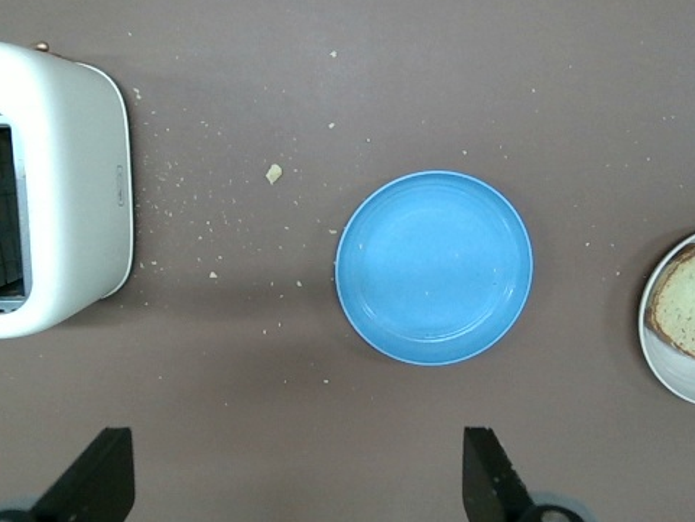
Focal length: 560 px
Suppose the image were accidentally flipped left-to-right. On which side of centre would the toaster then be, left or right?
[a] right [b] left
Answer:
a
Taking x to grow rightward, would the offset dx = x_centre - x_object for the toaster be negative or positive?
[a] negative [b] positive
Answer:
b
